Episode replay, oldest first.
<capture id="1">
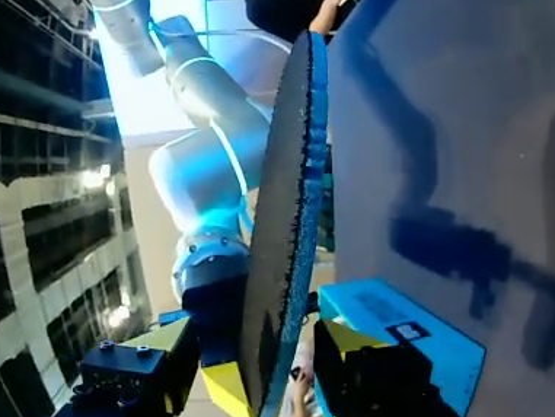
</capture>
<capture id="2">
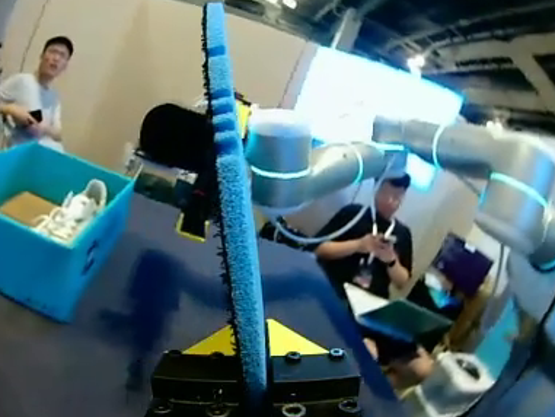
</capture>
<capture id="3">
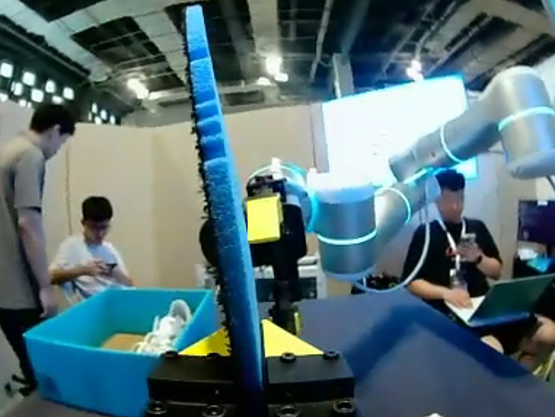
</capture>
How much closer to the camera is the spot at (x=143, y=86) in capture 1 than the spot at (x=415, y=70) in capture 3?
424 cm
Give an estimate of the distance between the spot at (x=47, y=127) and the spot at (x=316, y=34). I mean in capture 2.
around 579 cm
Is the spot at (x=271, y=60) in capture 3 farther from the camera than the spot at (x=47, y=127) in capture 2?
yep
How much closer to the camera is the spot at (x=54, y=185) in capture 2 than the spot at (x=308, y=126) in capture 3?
177 cm
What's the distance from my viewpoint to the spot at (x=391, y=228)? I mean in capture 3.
around 53 cm
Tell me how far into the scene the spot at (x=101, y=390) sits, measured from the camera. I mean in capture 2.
around 30 cm
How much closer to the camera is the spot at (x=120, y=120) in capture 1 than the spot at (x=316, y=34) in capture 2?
391 cm
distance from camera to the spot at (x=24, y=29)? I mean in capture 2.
around 135 cm
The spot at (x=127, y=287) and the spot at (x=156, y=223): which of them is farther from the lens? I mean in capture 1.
the spot at (x=127, y=287)
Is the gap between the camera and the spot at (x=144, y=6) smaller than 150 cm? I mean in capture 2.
nope
